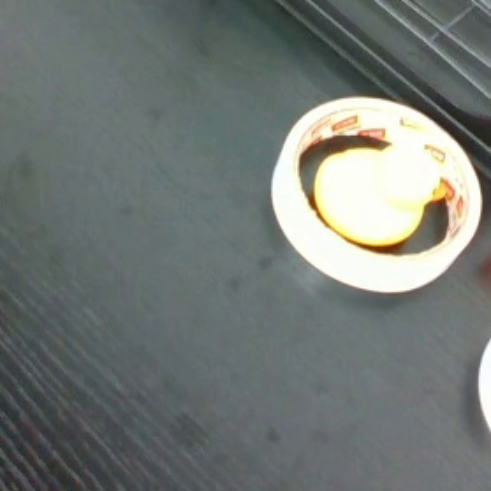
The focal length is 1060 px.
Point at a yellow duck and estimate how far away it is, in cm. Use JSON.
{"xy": [373, 192], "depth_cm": 46.9}
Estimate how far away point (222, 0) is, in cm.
54.8
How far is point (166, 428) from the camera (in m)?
0.42
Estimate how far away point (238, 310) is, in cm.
45.7
